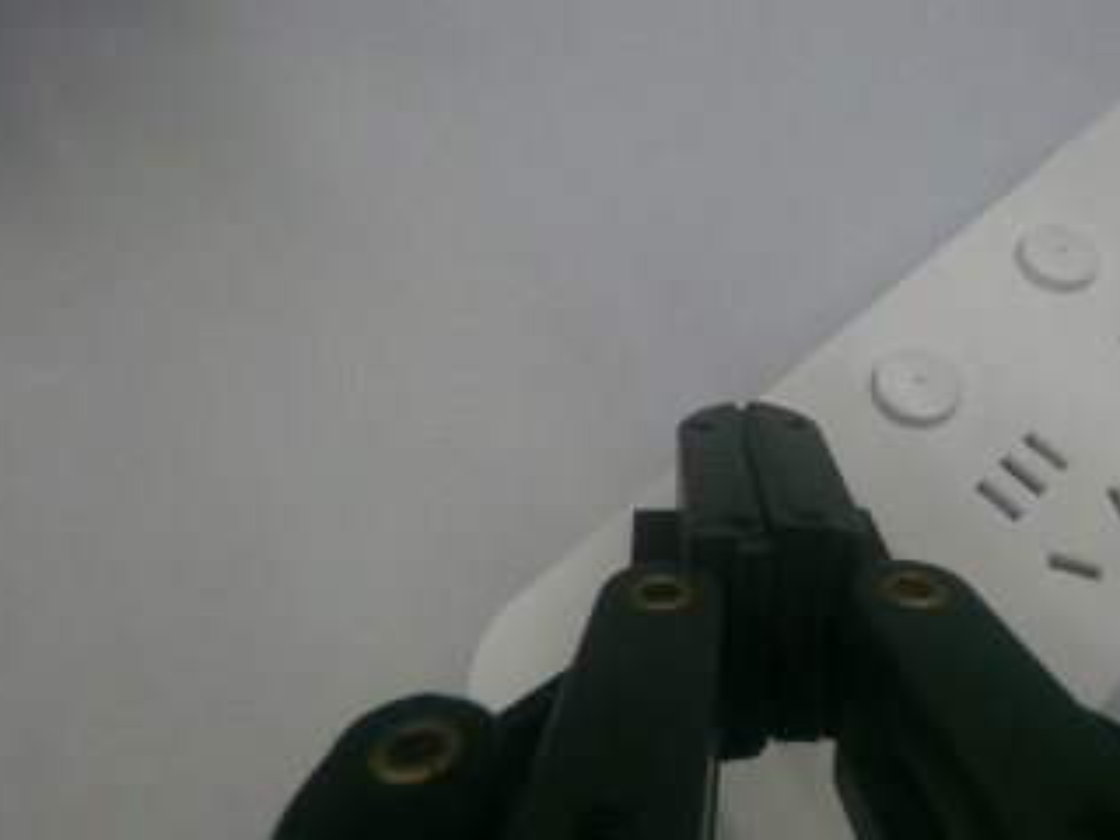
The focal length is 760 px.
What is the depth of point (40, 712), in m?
0.136
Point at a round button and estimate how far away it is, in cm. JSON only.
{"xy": [915, 379], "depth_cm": 12.6}
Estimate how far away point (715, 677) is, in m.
0.059
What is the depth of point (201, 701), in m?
0.136
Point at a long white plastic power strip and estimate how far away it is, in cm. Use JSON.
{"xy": [1072, 400], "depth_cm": 12.5}
